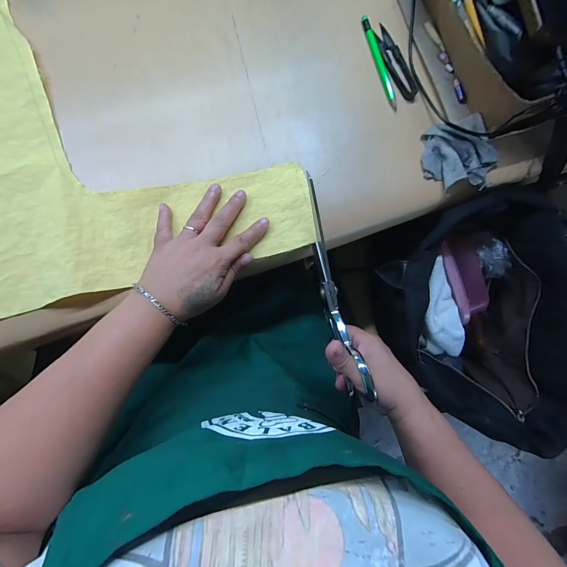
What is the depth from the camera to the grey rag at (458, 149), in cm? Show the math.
Opposite edges: (420, 158), (498, 158)
Real size parallel to the image plane ≈ 9.2 cm
Size in pixels = 498 − 420 = 78 px
Focal length ≈ 290 px
Depth = focal length × real size / size in pixels = 290 × 9.2 / 78 = 34.2 cm
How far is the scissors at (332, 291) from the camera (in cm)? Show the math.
Opposite edges: (305, 173), (375, 401)
Real size parallel to the image plane ≈ 25.4 cm
Size in pixels = √((375 − 305)² + (401 − 173)²) = 239 px
Depth = focal length × real size / size in pixels = 290 × 25.4 / 239 = 30.8 cm
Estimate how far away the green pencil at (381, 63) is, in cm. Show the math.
Opposite edges: (364, 15), (395, 111)
Real size parallel to the image plane ≈ 12.0 cm
Size in pixels = √((395 − 364)² + (111 − 15)²) = 101 px
Depth = focal length × real size / size in pixels = 290 × 12.0 / 101 = 34.5 cm
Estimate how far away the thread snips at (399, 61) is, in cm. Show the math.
Opposite edges: (379, 23), (416, 96)
Real size parallel to the image plane ≈ 9.8 cm
Size in pixels = √((416 − 379)² + (96 − 23)²) = 82 px
Depth = focal length × real size / size in pixels = 290 × 9.8 / 82 = 34.7 cm
